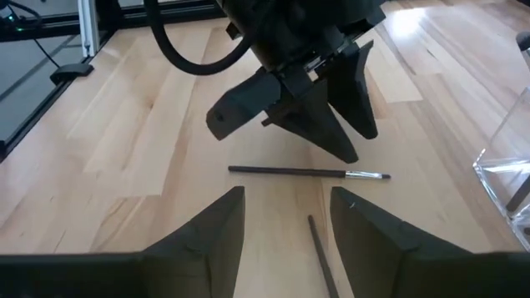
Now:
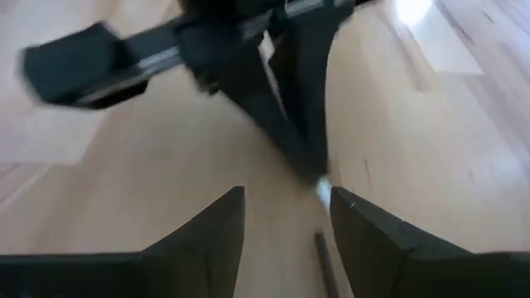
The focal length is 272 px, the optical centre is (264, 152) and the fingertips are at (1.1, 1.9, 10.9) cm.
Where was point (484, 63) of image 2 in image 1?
[423, 90]
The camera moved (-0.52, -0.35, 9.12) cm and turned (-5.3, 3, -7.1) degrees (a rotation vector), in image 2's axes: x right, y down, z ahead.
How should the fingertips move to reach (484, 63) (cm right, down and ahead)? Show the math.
Match in image 1: (423, 90)
Lens distortion: small
Corrected for the turn = (423, 90) rotated by (5.3, -3, 7.1) degrees = (416, 85)
Parallax in x = 416 − 484 = -68 px
Pixels from centre = 416 − 264 = 152 px
Depth = (focal length × move right − pixels from centre × move ahead) / parallax = (272 × (-0.52) − 152 × 9.12) / (-68) = (-141.44 − 1386.24) / (-68) = -1527.68 / (-68) = 22.5 cm
Right of the camera ≈ 18.4 cm
Down from the camera ≈ -7.5 cm
Offset = (right, down, depth) − fingertips = (18.4, -7.5, 22.5) − (1.1, 1.9, 10.9) = (17.3, -9.4, 11.6) cm
Is that point where the fingertips would close? no
